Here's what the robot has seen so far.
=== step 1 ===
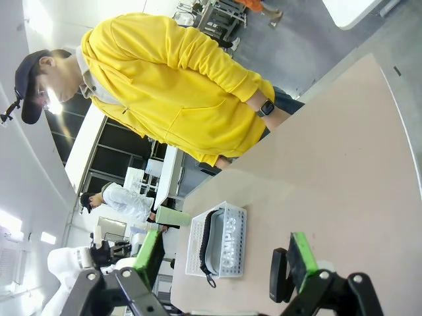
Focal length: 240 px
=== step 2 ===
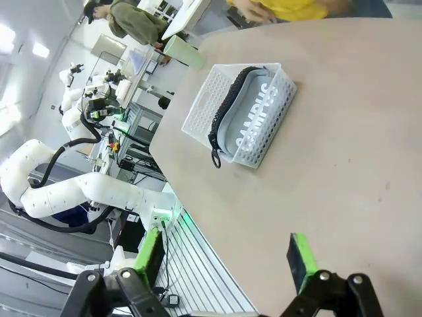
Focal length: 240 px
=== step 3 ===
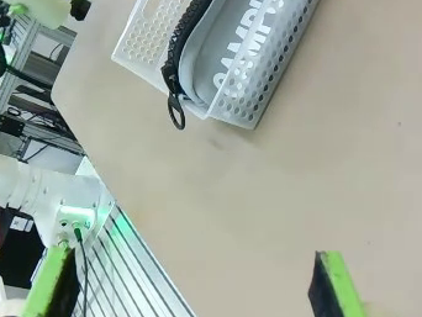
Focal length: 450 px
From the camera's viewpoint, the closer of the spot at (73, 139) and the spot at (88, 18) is the spot at (88, 18).
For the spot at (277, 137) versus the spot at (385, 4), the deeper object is the spot at (277, 137).
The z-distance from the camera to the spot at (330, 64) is 0.43 meters.
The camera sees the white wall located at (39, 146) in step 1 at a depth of 2.75 meters.
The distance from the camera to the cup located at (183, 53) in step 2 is 0.85 meters.
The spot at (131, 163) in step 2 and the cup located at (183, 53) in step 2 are 1.77 meters apart.
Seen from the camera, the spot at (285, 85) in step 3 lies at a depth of 0.47 meters.
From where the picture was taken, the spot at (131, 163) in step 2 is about 2.41 meters away.
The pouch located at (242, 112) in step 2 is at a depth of 0.48 meters.
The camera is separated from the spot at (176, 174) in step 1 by 2.15 meters.
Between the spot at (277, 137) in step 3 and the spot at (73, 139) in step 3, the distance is 2.20 meters.
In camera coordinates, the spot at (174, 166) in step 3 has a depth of 0.58 meters.
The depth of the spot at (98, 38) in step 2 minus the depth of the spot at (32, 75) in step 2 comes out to 1.15 meters.
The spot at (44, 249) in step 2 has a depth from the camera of 2.64 meters.
